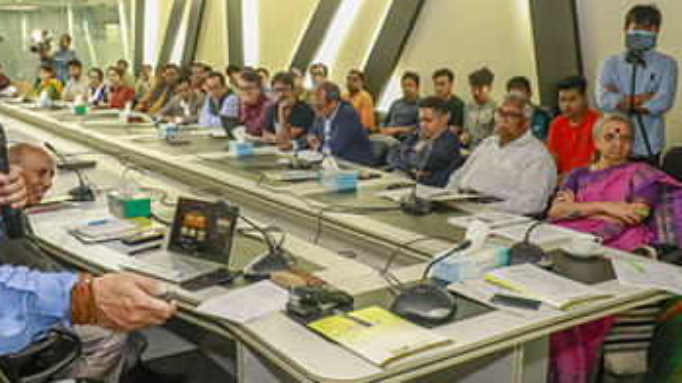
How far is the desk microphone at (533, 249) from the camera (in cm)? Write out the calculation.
Edges: (507, 250), (559, 250)
True span across the view ≈ 17.4 cm
Span in pixels = 559 - 507 = 52 px
Focal length ≈ 700 px
Distance = focal length · true span / span in pixels = 700 · 17.4 / 52 = 234.2 cm
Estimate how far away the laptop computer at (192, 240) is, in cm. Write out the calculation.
Edges: (137, 257), (230, 257)
True span across the view ≈ 31.0 cm
Span in pixels = 230 - 137 = 93 px
Distance = focal length · true span / span in pixels = 700 · 31.0 / 93 = 233.3 cm
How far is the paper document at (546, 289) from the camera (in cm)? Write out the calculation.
Edges: (485, 275), (608, 296)
True span across the view ≈ 37.4 cm
Span in pixels = √((608 - 485)² + (296 - 275)²) = 125 px
Distance = focal length · true span / span in pixels = 700 · 37.4 / 125 = 209.4 cm
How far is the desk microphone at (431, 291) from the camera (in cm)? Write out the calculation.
Edges: (395, 314), (469, 242)
True span across the view ≈ 27.7 cm
Span in pixels = √((469 - 395)² + (314 - 242)²) = 103 px
Distance = focal length · true span / span in pixels = 700 · 27.7 / 103 = 188.3 cm
